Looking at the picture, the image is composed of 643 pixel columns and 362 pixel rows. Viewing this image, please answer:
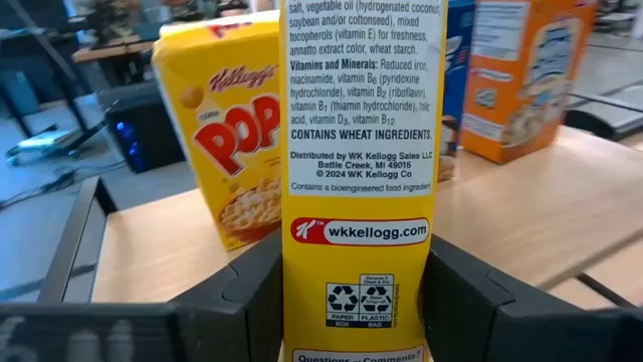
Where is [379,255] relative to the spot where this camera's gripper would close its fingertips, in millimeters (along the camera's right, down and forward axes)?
(3, -2, -31)

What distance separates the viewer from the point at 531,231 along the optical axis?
19.5 centimetres

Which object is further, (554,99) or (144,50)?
(144,50)

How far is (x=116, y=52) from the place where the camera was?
2350mm

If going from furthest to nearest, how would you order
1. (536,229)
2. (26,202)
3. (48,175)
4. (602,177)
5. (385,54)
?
(48,175) → (26,202) → (602,177) → (536,229) → (385,54)

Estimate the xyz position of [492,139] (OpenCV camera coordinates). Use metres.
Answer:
(0.131, -0.034, 0.251)

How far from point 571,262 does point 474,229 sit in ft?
0.165

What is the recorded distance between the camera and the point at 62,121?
338.7 cm

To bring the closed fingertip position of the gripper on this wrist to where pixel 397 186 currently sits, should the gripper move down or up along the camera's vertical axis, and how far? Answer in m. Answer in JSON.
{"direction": "up", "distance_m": 0.018}

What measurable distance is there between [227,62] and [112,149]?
3.337 m

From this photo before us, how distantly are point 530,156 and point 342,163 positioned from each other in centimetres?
25.1

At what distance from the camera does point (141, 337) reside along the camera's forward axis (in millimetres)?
36

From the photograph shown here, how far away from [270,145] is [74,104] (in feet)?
11.841

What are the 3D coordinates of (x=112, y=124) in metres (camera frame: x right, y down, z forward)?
(-1.518, -0.427, 2.317)

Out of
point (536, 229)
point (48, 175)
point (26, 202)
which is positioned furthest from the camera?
point (48, 175)

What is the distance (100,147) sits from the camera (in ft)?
9.776

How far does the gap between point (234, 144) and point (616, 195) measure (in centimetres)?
24.8

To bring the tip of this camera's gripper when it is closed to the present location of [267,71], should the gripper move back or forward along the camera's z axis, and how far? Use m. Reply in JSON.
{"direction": "forward", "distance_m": 0.056}

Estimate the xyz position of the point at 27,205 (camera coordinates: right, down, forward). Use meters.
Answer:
(-2.071, 0.154, 2.254)

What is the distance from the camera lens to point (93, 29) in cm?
260.1

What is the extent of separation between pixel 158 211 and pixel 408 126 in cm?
23.2

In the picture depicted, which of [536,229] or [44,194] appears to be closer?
[536,229]

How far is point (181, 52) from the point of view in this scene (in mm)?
146

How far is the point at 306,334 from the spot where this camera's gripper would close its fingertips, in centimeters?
3.6

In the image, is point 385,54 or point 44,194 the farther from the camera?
point 44,194

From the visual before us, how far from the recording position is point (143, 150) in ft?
8.124

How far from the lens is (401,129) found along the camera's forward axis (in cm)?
7.4
